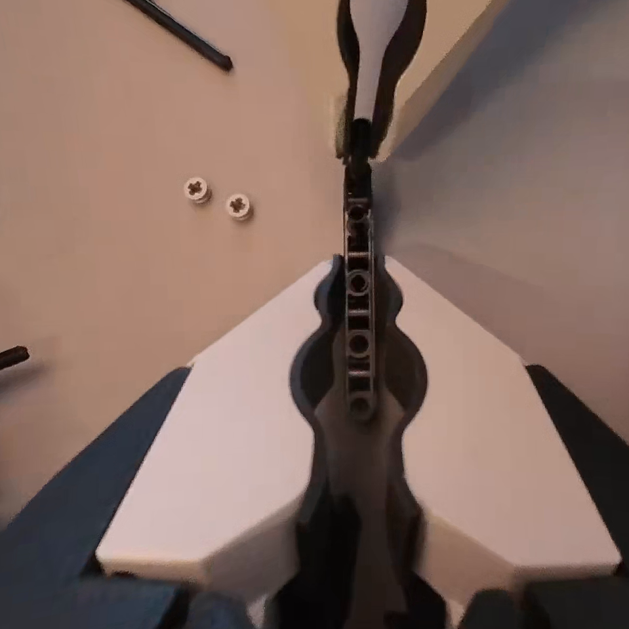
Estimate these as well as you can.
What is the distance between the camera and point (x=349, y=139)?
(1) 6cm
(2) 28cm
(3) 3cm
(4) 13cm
(4)

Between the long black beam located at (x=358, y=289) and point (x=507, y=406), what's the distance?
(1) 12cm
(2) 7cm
(2)

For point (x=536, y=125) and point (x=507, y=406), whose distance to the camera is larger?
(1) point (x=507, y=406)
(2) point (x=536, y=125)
(2)

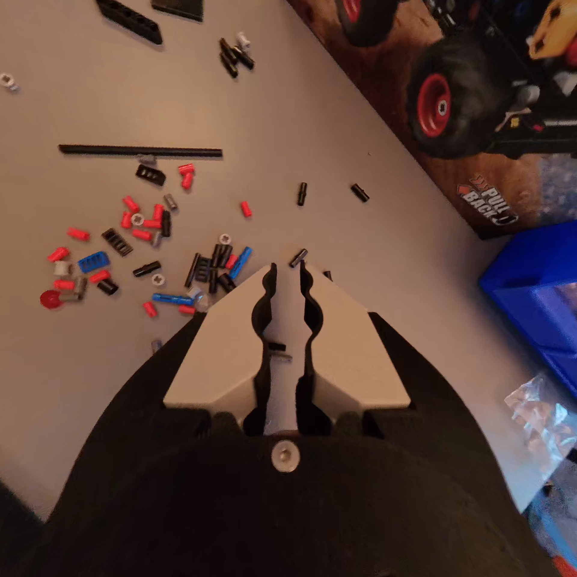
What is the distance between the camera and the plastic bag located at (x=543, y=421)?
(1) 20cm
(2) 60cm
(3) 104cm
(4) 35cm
(1)

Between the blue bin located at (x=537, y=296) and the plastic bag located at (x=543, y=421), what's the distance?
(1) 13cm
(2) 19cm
(1)

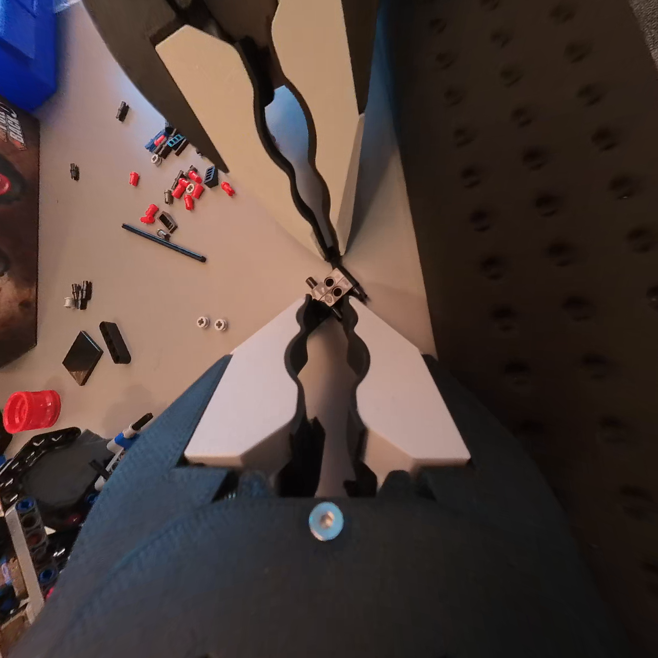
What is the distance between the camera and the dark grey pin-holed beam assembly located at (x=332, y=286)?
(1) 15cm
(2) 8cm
(1)

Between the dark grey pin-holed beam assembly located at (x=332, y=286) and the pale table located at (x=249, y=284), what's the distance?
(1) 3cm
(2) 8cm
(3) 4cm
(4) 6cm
(4)

